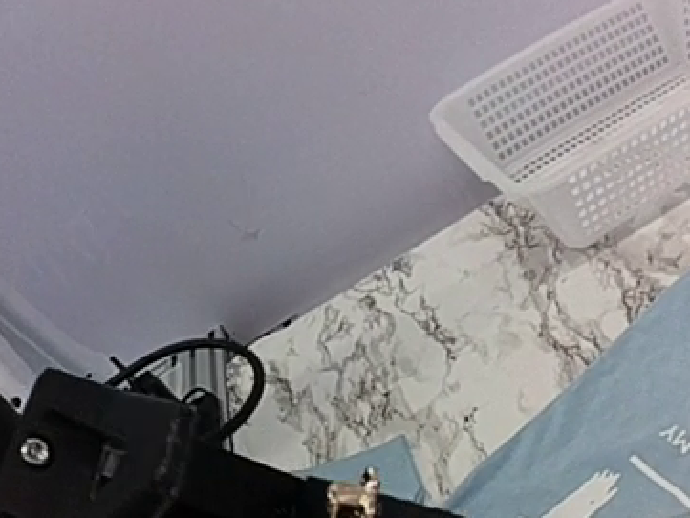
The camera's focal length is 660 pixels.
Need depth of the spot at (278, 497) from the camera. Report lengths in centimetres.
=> 18
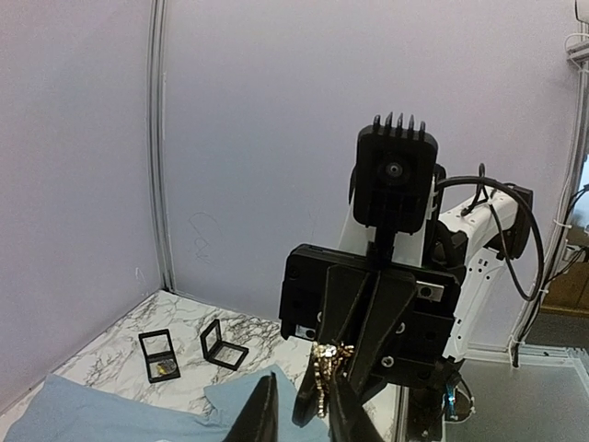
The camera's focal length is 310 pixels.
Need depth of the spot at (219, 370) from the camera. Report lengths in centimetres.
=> 60
